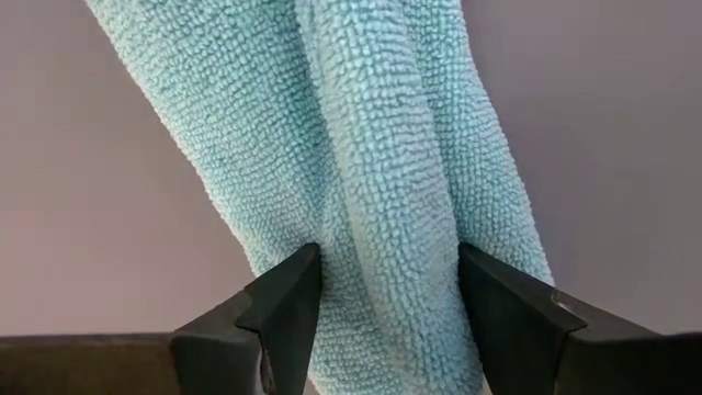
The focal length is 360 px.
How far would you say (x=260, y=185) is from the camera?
104 millimetres

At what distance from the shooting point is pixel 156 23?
9.5 centimetres

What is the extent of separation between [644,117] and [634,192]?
22 mm

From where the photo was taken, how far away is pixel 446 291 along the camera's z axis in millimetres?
94

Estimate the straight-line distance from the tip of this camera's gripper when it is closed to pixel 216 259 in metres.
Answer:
0.07

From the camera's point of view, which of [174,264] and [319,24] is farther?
[174,264]

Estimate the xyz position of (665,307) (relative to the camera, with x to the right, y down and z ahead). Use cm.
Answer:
(9.5, 3.2, 10.7)

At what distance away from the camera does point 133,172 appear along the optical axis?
5.47 inches

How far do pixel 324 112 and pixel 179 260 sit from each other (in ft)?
0.29

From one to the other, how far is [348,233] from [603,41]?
0.09 m

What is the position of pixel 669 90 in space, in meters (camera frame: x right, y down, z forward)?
(0.089, -0.032, 0.100)

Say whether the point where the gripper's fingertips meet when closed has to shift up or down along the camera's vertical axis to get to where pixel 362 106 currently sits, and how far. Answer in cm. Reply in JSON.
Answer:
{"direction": "up", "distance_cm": 4.2}

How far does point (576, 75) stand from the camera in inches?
4.08

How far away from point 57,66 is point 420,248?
6.22 inches

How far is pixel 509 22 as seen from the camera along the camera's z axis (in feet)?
0.35

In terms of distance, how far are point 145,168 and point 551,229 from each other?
0.15 m

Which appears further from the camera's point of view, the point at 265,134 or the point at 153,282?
the point at 153,282

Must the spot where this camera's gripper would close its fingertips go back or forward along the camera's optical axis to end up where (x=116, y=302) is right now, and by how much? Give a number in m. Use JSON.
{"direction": "forward", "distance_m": 0.038}

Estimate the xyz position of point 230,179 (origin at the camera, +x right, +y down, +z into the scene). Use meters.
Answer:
(-0.036, -0.007, 0.105)

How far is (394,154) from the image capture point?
0.09 m

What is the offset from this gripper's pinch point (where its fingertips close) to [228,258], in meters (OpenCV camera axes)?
(-0.058, 0.003, 0.025)

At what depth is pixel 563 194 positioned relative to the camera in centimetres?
10.8

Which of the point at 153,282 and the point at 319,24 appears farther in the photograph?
the point at 153,282

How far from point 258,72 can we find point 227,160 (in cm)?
2.7

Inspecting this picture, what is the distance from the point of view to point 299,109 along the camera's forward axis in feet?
0.32
